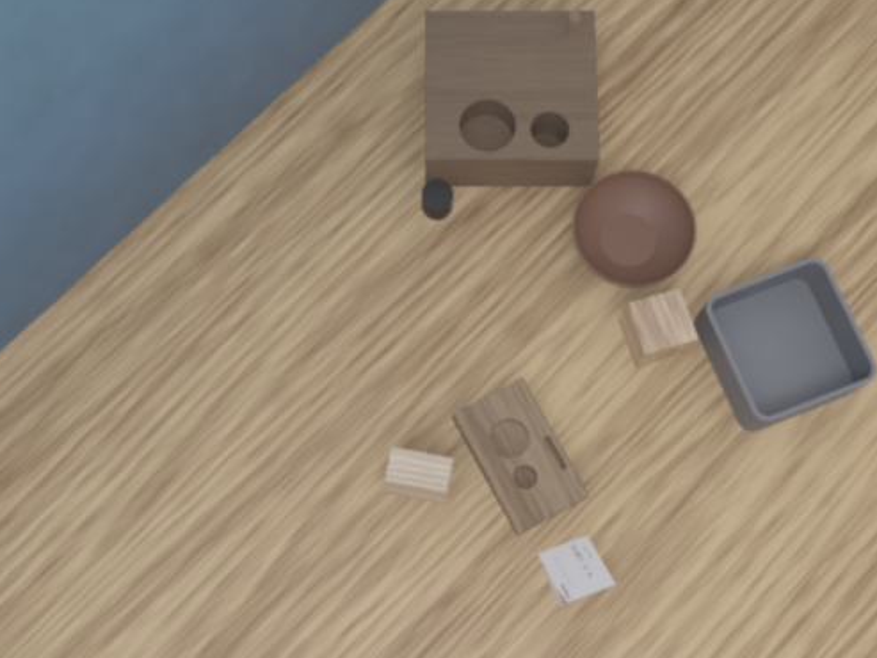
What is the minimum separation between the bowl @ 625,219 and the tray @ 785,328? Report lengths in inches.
1.4
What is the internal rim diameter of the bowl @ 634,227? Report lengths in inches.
4.2
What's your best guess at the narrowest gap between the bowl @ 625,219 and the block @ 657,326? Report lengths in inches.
0.5
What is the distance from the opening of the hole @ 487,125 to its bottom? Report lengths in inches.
1.2
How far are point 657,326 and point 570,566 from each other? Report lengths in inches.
8.6
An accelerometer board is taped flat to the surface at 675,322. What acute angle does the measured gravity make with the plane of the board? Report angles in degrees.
90
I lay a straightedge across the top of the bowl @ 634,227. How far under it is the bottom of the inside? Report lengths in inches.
1.1
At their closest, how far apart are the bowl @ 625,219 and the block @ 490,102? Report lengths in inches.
0.3
